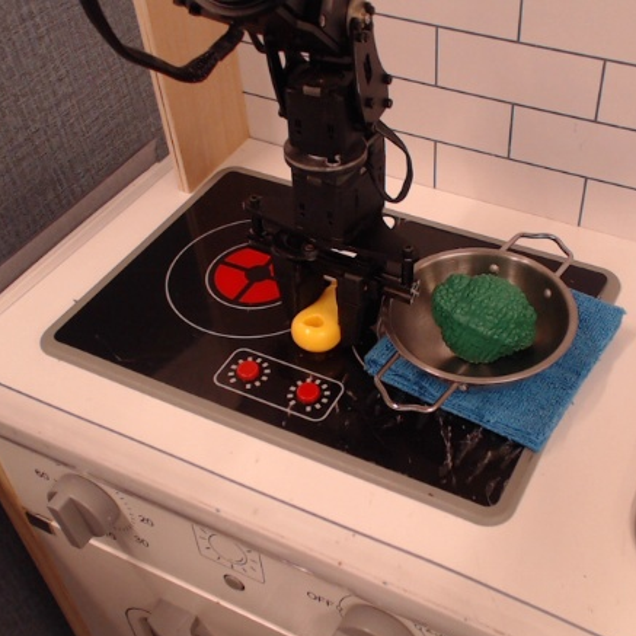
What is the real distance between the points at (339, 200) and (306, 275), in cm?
7.0
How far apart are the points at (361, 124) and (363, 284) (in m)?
0.08
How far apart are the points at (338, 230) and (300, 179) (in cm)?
3.1
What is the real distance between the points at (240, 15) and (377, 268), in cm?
16.4
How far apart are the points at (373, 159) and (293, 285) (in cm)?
8.2
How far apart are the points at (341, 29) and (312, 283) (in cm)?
15.8
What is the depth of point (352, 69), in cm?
38.2
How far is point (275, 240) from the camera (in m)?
0.47
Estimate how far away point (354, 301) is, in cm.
45.7
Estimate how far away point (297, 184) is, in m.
0.43
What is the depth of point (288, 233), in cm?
46.6
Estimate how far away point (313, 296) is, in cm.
50.0
